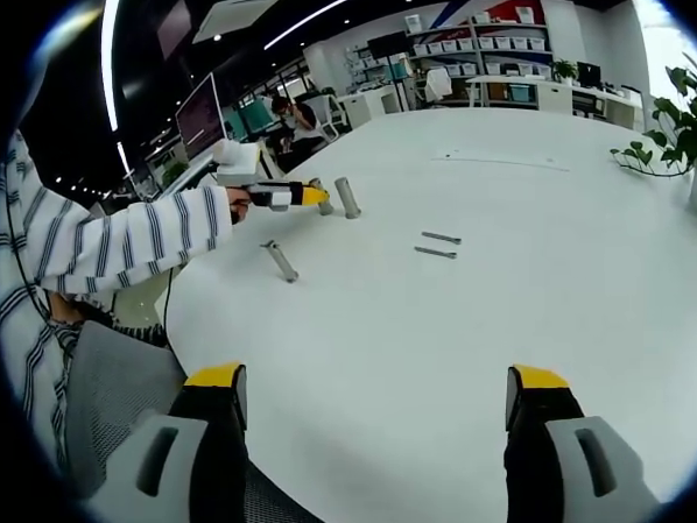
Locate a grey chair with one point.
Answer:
(105, 408)

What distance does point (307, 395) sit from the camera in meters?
0.197

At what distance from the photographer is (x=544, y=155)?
0.351 meters

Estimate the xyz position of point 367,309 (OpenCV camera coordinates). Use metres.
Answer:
(0.019, 0.048, 0.247)

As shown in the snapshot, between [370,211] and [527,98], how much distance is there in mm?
4786

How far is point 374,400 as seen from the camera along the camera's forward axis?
0.575ft

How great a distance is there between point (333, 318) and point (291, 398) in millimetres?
94

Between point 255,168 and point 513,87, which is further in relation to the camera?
point 513,87

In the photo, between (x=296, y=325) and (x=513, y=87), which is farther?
(x=513, y=87)

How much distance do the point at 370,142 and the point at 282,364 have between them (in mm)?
666

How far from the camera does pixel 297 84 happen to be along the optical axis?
189.42 inches

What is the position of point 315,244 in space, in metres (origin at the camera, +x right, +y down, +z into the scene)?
(-0.050, -0.026, 0.369)

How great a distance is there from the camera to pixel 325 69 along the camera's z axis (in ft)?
14.885

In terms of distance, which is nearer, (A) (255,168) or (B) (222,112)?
(A) (255,168)

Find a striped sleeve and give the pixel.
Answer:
(128, 244)

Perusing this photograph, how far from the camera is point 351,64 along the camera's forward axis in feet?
14.516

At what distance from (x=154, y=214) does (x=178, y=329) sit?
20.0 cm

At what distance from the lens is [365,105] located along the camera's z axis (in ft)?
9.442

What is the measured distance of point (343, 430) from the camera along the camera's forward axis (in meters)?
0.163
